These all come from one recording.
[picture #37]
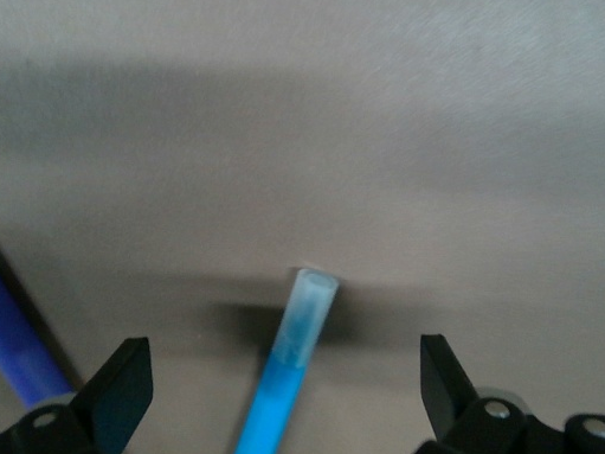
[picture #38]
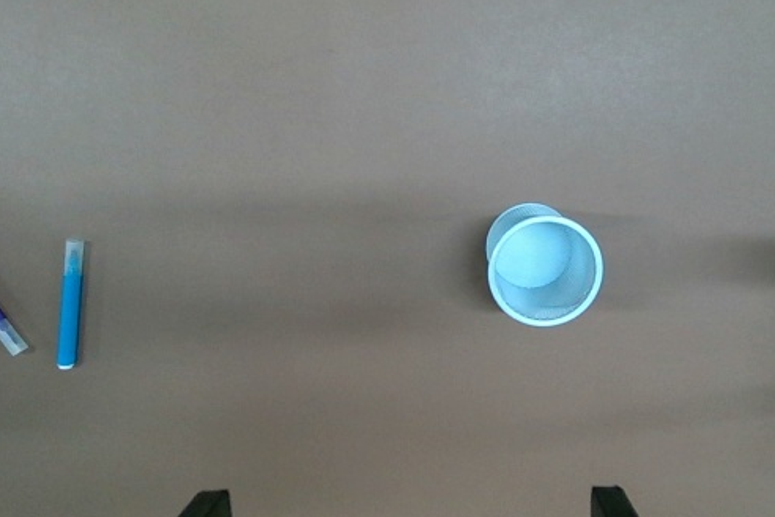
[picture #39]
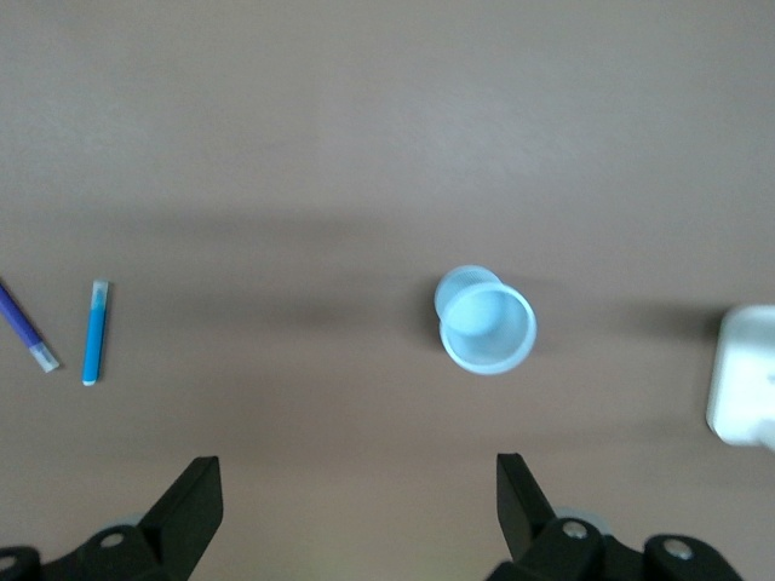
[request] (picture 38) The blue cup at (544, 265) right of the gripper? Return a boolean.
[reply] True
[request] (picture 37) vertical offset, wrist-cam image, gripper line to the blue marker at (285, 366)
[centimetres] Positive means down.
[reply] 1.2
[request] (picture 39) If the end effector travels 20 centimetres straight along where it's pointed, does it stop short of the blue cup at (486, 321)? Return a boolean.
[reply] True
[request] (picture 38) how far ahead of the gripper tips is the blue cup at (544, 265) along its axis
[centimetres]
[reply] 41.4
